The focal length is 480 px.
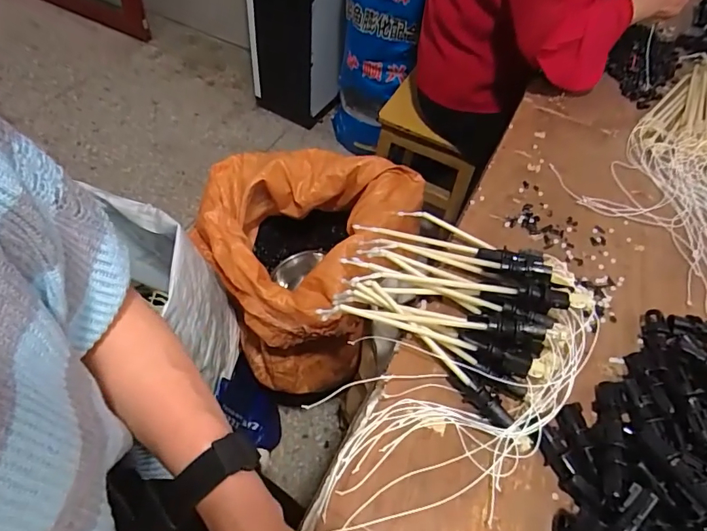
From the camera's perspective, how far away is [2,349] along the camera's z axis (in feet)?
0.64

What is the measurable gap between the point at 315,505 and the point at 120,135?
5.035 feet

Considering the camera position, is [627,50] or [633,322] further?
[627,50]

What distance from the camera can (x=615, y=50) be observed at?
31.72 inches

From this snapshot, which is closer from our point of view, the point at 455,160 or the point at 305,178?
the point at 305,178

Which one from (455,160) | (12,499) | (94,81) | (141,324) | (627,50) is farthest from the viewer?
(94,81)

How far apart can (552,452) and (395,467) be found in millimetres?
133

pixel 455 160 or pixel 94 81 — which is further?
pixel 94 81

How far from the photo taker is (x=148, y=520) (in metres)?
0.27

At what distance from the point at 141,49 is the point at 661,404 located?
1.95 metres

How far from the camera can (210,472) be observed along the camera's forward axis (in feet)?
0.93

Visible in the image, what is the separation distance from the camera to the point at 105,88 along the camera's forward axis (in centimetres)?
162.1

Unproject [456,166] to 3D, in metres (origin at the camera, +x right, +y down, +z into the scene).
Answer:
(0.213, -0.205, 0.994)

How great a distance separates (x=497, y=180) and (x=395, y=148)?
0.49 m

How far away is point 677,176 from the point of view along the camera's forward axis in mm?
650

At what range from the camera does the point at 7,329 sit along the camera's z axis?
0.650ft

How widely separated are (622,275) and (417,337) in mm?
262

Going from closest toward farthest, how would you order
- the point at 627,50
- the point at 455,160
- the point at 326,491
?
the point at 326,491 → the point at 627,50 → the point at 455,160

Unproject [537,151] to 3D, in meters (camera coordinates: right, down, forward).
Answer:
(0.252, -0.156, 0.661)

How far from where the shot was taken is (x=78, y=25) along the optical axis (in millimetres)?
1866

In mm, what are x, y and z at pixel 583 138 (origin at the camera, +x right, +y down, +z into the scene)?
(332, -183, 696)

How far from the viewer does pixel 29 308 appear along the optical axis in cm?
20.7

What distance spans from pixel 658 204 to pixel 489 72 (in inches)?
14.49
